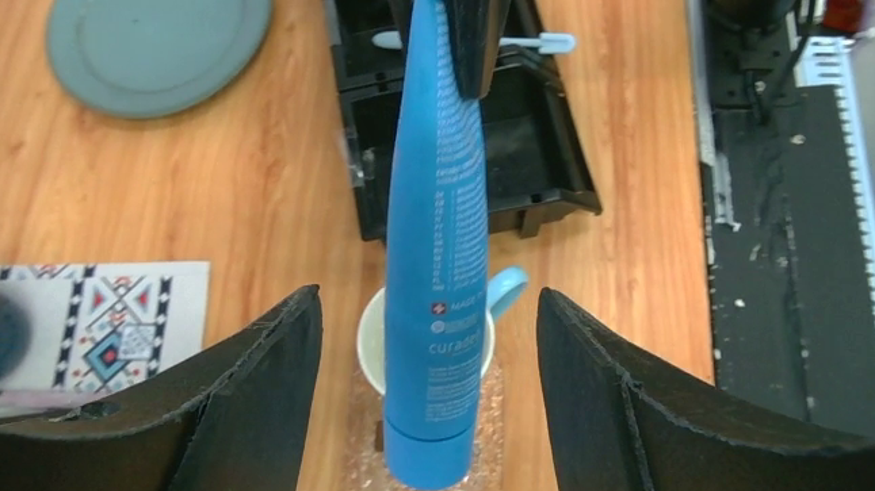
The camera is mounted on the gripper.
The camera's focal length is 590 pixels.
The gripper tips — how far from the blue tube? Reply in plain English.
roughly 1.0 in

